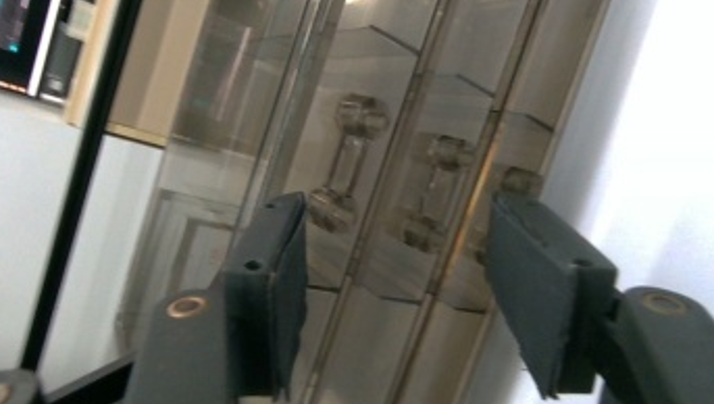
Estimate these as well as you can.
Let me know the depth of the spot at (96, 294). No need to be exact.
125 centimeters
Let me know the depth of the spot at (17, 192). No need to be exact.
108 centimeters
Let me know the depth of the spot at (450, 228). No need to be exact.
15 centimeters
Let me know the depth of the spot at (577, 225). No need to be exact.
16 centimeters
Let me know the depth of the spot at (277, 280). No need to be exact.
7 centimeters
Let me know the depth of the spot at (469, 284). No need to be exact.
16 centimeters
